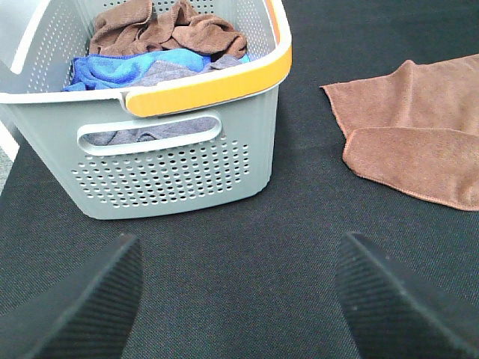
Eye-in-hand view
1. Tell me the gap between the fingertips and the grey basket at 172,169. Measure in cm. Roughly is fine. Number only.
25
